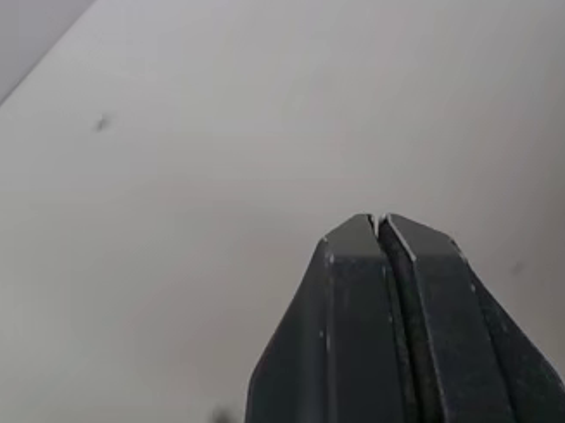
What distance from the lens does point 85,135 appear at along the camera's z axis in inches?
7.00

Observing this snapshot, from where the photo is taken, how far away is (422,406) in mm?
62

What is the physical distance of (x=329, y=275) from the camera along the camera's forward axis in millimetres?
73

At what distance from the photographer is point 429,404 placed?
0.062 metres

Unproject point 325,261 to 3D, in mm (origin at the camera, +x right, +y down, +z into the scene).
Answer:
(5, 6, 76)

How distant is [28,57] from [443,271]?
0.553 ft

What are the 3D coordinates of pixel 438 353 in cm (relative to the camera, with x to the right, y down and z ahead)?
(1.5, 1.4, 6.5)

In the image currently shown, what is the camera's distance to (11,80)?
0.665 ft

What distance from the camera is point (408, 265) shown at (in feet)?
0.249

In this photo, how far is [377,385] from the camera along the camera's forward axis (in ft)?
0.202

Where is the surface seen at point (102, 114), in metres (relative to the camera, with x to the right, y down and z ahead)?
(-0.046, -0.025, 0.179)

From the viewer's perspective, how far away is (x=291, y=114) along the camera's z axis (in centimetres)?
15.3

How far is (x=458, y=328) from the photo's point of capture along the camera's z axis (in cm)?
6.7
